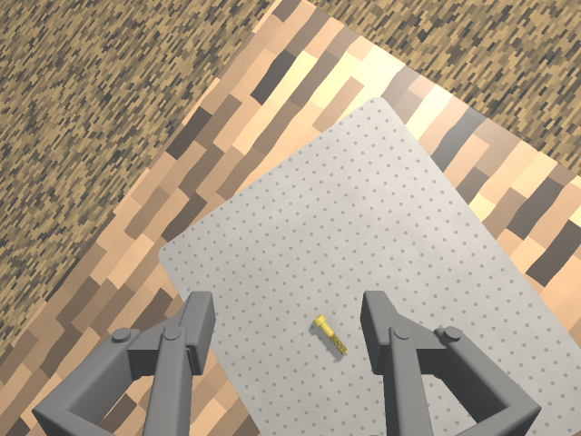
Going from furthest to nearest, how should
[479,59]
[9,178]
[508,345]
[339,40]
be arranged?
[9,178] → [479,59] → [339,40] → [508,345]

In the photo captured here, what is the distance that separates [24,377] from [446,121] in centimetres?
54.0

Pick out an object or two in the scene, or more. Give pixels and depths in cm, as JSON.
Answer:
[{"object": "bolt", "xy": [329, 333], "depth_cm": 32.9}]

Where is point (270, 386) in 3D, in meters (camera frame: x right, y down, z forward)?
(-0.020, 0.171, 0.343)

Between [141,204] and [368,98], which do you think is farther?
[141,204]

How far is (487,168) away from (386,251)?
0.126 m

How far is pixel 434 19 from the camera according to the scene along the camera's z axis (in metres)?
1.264

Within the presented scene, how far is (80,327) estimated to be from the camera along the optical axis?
0.380 meters

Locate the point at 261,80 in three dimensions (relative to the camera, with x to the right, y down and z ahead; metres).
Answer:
(-0.032, -0.152, 0.373)

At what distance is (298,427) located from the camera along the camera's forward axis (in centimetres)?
33.5

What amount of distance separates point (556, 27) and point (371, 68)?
4.286ft

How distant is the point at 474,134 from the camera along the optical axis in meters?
0.334

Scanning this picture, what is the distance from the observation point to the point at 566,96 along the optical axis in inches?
46.14

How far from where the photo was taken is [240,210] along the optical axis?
14.31 inches

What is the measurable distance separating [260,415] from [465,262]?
254mm

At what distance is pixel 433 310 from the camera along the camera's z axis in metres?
0.326

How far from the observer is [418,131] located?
13.48 inches

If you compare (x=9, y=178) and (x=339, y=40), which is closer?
(x=339, y=40)
